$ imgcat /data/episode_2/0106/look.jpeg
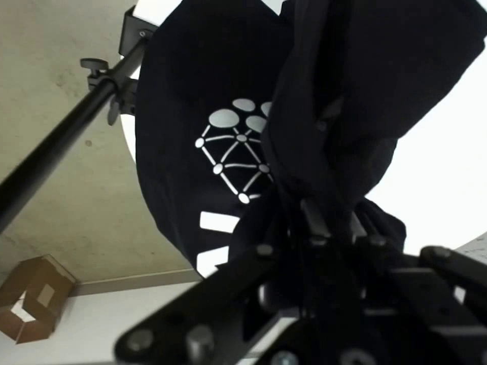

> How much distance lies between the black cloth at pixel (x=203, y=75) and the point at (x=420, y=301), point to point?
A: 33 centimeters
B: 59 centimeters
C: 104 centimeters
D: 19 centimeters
D
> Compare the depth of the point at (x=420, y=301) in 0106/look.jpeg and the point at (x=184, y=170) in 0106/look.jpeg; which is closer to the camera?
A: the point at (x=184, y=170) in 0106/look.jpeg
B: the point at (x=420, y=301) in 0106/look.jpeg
B
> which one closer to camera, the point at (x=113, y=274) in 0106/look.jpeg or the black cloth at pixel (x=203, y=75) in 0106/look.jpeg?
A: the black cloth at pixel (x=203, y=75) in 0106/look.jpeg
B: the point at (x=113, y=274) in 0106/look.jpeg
A
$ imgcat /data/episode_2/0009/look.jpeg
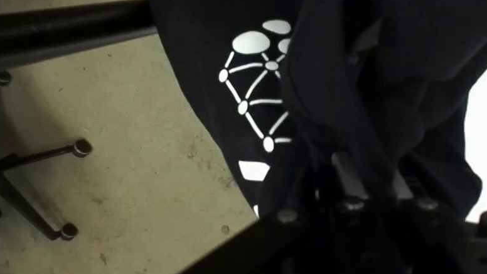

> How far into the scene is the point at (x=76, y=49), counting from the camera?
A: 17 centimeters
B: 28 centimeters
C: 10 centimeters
B
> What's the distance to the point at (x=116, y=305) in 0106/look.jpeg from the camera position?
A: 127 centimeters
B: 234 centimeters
B
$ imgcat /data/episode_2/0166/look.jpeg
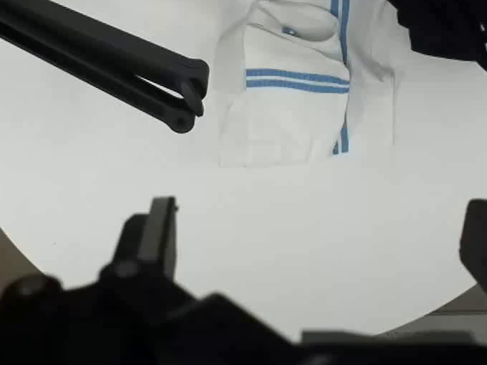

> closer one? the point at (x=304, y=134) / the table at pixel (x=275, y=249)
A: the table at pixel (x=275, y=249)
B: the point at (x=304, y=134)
B
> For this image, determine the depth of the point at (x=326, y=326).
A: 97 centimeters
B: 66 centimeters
A
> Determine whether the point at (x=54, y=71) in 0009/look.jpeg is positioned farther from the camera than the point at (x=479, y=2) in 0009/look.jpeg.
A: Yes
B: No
A
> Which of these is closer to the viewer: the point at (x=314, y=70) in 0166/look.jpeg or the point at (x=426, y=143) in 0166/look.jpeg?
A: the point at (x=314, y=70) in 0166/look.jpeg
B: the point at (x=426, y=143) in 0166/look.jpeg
A
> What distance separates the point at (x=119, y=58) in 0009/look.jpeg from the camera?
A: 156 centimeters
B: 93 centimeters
A
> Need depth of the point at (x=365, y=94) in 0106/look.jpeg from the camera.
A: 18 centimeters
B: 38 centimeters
A
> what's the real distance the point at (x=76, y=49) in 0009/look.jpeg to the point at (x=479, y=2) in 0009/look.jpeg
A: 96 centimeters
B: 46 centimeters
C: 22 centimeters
C
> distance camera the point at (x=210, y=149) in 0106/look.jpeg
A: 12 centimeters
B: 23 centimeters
B
